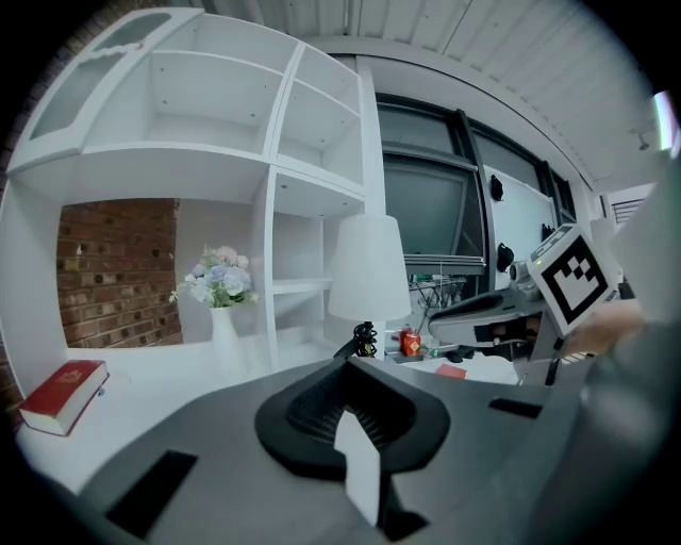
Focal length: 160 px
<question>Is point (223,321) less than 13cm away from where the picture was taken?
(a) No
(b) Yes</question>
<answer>(a) No</answer>
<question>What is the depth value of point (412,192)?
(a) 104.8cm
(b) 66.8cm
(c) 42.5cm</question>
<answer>(a) 104.8cm</answer>
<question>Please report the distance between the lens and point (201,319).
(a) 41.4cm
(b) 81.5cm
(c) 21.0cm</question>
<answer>(a) 41.4cm</answer>
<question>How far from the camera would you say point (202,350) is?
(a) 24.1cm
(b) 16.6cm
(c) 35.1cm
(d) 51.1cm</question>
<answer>(c) 35.1cm</answer>
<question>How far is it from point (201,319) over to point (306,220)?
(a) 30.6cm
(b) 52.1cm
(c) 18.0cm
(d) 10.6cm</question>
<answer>(b) 52.1cm</answer>
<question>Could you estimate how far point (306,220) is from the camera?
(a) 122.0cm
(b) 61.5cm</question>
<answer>(b) 61.5cm</answer>
